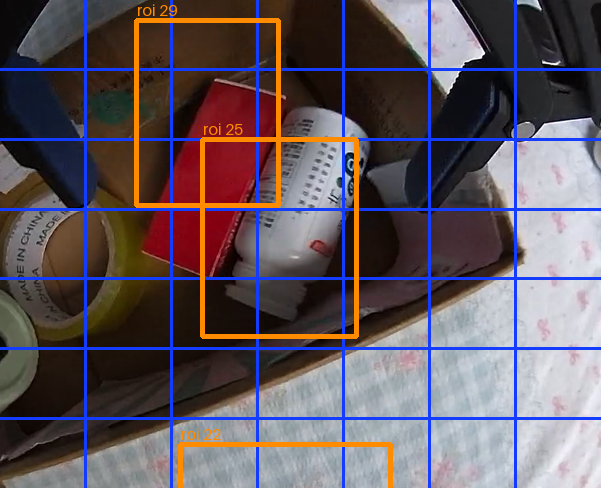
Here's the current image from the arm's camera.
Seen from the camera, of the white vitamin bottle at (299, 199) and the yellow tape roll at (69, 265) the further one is the yellow tape roll.
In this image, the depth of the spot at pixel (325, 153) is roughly 173 mm.
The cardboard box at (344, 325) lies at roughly 125 mm from the camera.
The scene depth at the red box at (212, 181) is 178 mm.
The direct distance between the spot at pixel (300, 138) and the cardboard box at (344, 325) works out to 96 mm.
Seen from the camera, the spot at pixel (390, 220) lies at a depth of 211 mm.
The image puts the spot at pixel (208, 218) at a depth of 177 mm.
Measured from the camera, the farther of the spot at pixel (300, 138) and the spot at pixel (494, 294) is the spot at pixel (494, 294).
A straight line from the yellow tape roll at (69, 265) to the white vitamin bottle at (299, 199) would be 160 mm long.
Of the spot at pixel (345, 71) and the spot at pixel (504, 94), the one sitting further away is the spot at pixel (345, 71).
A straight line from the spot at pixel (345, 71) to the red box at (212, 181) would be 91 mm long.
